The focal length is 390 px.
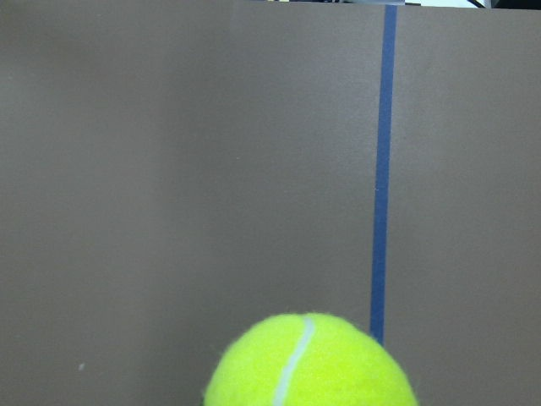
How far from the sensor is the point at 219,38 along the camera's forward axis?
37.4 cm

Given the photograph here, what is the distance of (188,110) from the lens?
0.36 m

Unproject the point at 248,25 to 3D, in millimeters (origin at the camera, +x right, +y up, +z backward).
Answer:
(-21, 168, -373)

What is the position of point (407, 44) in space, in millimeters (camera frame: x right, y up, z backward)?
(123, 142, -352)

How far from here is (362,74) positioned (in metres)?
0.35

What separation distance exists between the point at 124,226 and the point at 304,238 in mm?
160

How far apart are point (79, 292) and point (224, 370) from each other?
270mm

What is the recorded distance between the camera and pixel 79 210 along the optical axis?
13.96 inches

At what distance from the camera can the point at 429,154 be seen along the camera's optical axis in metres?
0.33

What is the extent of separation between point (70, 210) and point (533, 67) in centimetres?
42.9

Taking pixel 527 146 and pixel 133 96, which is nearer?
pixel 527 146

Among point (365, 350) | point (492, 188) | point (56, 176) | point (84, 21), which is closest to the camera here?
point (365, 350)

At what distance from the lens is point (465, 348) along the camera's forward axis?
0.30 meters

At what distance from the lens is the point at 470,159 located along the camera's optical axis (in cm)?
32.6

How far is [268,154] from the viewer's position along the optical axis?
346mm

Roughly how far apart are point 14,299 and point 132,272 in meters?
0.11

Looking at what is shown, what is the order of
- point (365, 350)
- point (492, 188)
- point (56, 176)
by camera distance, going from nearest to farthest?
point (365, 350)
point (492, 188)
point (56, 176)

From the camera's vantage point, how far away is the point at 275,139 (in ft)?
1.14

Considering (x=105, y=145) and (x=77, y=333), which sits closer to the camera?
(x=77, y=333)

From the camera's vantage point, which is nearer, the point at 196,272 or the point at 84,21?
the point at 196,272

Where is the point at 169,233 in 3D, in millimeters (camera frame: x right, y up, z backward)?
(-89, -28, -342)

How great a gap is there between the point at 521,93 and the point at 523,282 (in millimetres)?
159

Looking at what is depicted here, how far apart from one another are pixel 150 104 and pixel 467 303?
323 mm
